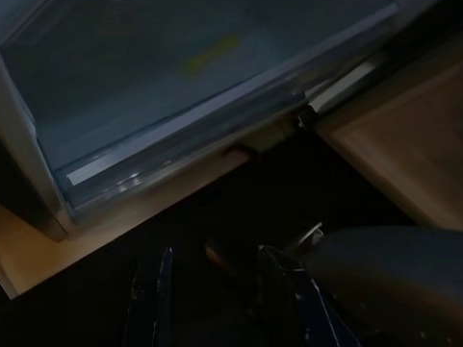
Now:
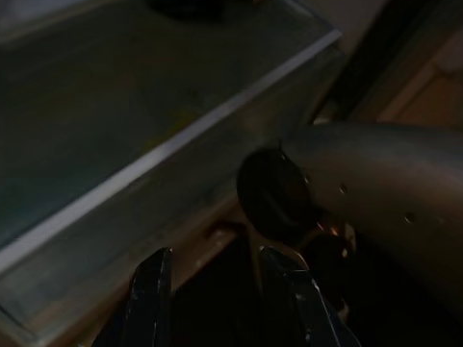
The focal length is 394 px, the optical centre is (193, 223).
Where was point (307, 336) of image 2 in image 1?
on the gripper
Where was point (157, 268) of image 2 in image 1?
on the gripper
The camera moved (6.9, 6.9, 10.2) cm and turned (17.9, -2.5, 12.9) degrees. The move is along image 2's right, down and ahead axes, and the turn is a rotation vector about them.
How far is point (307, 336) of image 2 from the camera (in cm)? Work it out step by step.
Same point in image 1: it moves with the camera, so can't triangulate
Depth by eye: about 7.5 cm
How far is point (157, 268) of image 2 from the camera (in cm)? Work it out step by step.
Same point in image 1: it moves with the camera, so can't triangulate
Depth by eye: about 9.4 cm
